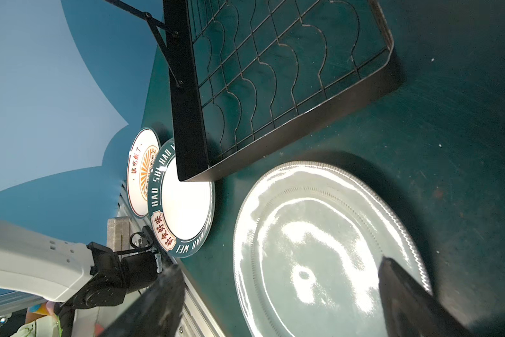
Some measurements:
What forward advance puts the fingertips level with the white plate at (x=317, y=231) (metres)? 0.112 m.
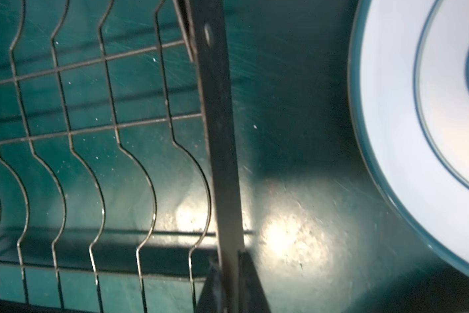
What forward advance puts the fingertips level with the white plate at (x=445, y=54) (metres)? 0.050 m.
